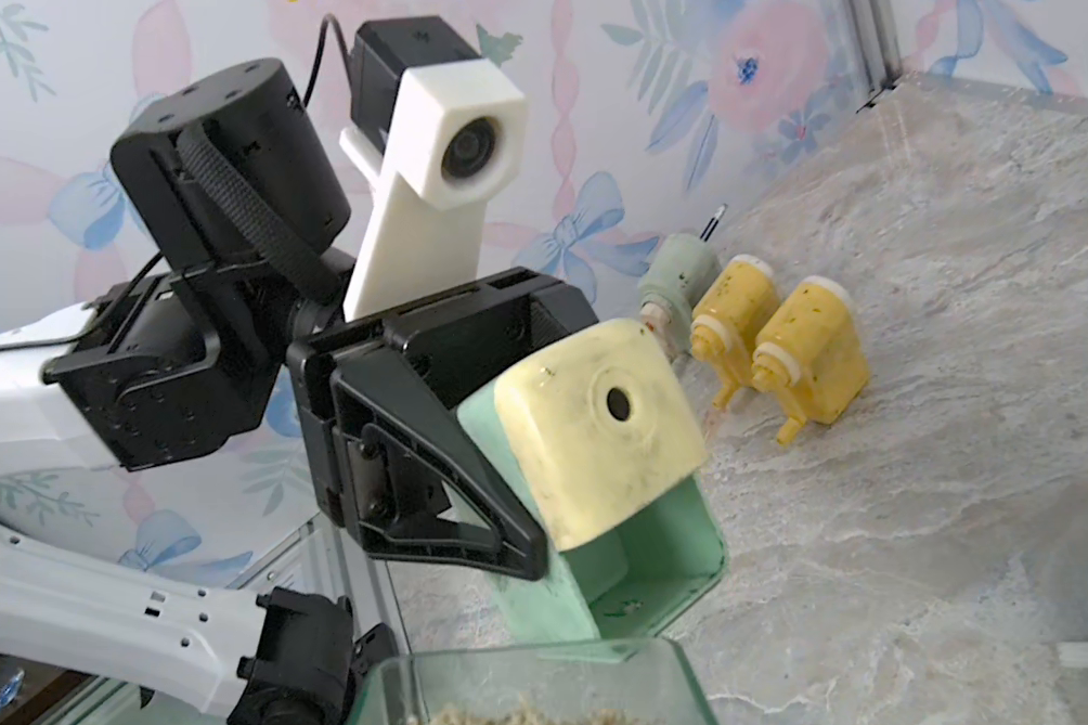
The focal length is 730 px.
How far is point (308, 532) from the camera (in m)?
0.83
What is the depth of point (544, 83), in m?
0.71
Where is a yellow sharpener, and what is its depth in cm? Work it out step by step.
Position in the image: (810, 366)
Opposite edges: (782, 302), (836, 419)
Size in the image = √((836 - 782)² + (419 - 302)²) = 129 px
True size ≈ 9.1 cm
Depth = focal length · true size / size in the image = 730 · 9.1 / 129 = 51.5 cm
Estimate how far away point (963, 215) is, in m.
0.62
